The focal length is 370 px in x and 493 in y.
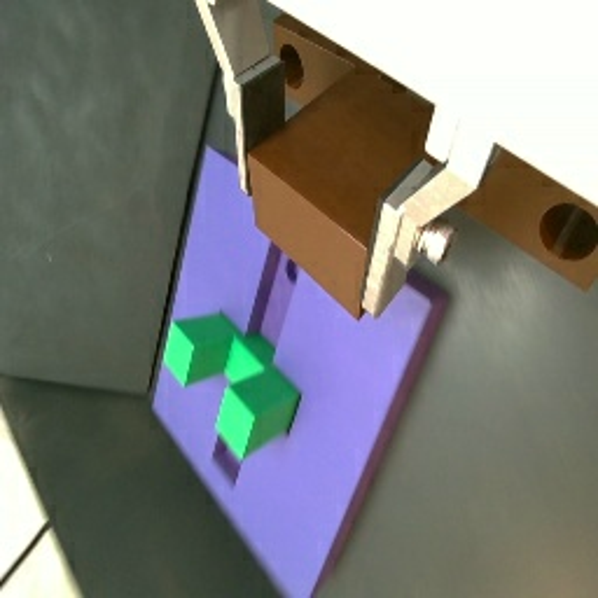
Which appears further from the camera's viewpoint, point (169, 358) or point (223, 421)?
point (169, 358)

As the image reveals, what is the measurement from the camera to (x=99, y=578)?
0.363 meters

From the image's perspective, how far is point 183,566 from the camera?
0.388 meters

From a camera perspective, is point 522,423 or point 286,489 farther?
point 286,489

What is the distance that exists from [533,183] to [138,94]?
0.381 meters

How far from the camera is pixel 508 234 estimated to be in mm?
170

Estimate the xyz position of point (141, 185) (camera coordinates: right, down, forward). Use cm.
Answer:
(-17.4, -10.1, 42.2)

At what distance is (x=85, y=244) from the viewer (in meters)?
0.431

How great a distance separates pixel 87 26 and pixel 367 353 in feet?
1.197

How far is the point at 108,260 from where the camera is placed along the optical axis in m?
0.443

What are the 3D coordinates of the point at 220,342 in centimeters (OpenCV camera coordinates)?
(-6.1, 2.6, 31.3)

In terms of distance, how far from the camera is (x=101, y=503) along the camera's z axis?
0.409m

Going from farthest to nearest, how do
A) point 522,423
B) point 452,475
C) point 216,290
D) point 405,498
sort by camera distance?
point 216,290 > point 405,498 > point 452,475 > point 522,423

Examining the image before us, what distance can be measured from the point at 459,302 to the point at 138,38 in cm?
36.4

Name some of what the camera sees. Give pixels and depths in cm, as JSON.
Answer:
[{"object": "purple board", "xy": [353, 433], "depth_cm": 27.0}]

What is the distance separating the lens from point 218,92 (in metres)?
0.407

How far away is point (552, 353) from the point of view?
9.51 inches

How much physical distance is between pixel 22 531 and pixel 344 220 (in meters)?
0.450
